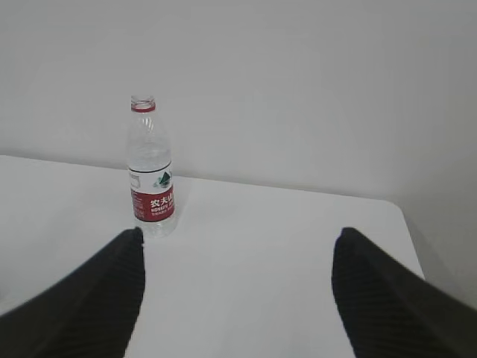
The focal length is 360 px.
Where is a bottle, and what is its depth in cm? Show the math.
Pixel: (150, 160)
Opposite edges: (128, 167), (171, 164)
Apparent size = sqrt((171 - 128)^2 + (167 - 164)^2) = 43 px
Actual size ≈ 5.8 cm
Depth = focal length * actual size / apparent size = 360 * 5.8 / 43 = 48.6 cm
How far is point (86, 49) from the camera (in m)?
0.635
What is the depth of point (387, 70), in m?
0.565
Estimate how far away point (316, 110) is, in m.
0.620
